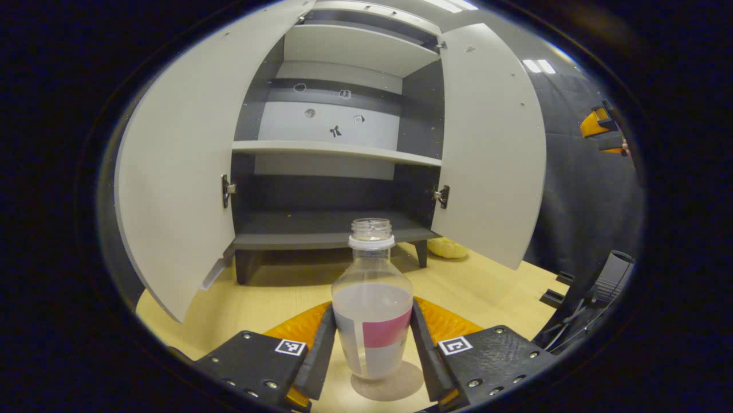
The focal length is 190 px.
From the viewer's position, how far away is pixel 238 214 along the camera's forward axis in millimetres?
330

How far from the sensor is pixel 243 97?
0.234 m

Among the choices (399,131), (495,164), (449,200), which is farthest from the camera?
(399,131)

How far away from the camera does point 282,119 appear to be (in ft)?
1.646

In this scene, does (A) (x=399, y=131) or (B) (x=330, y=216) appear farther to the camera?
(A) (x=399, y=131)

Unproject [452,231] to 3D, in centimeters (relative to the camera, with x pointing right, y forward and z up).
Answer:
(21.2, 41.4, -5.9)

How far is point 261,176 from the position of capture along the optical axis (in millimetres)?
499

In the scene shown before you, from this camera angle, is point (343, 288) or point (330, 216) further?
point (330, 216)

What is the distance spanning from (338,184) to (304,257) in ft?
0.955

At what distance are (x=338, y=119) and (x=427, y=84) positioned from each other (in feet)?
1.154

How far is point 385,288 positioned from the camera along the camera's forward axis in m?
0.103

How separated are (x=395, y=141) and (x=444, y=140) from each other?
282 millimetres

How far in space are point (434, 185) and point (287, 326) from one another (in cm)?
48.8

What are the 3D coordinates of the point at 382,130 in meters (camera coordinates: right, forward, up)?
(0.062, 0.641, 0.347)

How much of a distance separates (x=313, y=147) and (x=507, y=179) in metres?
0.375

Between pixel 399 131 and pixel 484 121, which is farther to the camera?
pixel 399 131

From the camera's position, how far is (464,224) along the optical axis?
381 mm

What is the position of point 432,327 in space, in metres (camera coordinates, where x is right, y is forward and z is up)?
(0.042, 0.087, -0.084)

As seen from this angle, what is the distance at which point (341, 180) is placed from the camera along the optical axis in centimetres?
60.3

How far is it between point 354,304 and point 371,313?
0.013 metres

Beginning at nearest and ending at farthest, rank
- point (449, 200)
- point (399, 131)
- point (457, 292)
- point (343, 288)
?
point (343, 288) → point (457, 292) → point (449, 200) → point (399, 131)

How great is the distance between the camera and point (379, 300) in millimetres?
100

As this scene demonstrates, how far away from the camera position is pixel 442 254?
1.692 ft
